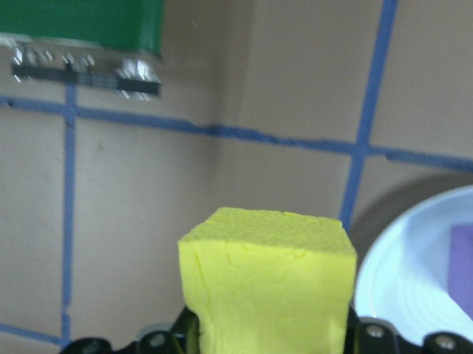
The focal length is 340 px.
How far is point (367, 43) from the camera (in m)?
0.251
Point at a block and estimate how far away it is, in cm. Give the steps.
Location: (266, 283)
Opposite edges: (181, 280), (354, 280)
Size in the image = 354 - 181 = 173 px
Real size ≈ 5.8 cm
Depth = focal length · real size / size in the image = 340 · 5.8 / 173 = 11.4 cm
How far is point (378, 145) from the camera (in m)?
0.266
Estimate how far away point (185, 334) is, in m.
0.113
